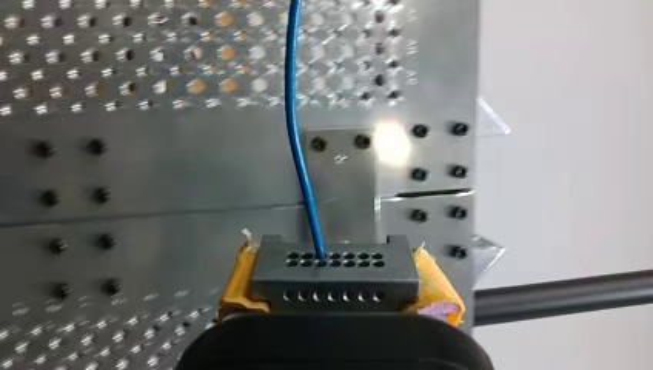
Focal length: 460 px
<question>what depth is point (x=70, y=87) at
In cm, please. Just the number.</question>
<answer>28.3</answer>
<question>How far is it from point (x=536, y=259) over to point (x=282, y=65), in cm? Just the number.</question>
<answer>26.9</answer>
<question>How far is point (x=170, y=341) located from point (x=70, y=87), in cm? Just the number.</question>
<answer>17.7</answer>
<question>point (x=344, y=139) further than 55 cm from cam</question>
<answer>no</answer>
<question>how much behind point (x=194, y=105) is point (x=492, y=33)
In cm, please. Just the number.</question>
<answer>5.1</answer>
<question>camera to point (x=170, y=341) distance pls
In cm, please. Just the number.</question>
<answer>32.0</answer>
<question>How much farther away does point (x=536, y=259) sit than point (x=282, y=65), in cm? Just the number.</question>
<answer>9.7</answer>
